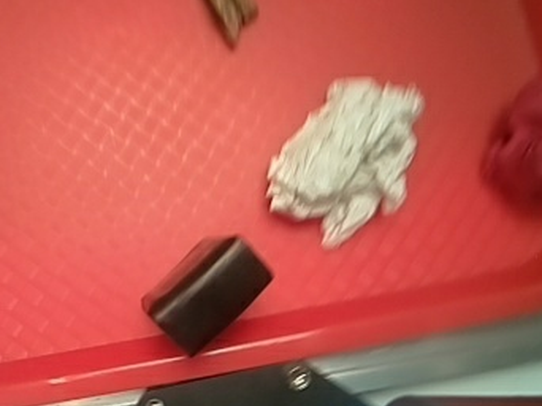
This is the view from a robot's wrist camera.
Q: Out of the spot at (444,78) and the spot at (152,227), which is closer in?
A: The closer one is the spot at (152,227).
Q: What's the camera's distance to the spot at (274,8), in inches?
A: I'd say 9.9 inches.
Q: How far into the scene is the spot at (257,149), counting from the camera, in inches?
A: Approximately 9.4 inches.
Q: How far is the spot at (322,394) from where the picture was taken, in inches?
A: Its depth is about 8.5 inches.
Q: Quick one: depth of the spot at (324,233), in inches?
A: Roughly 9.4 inches from the viewpoint.
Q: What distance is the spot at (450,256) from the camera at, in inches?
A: That's 9.8 inches.
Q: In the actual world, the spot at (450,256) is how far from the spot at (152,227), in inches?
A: That's roughly 5.2 inches.
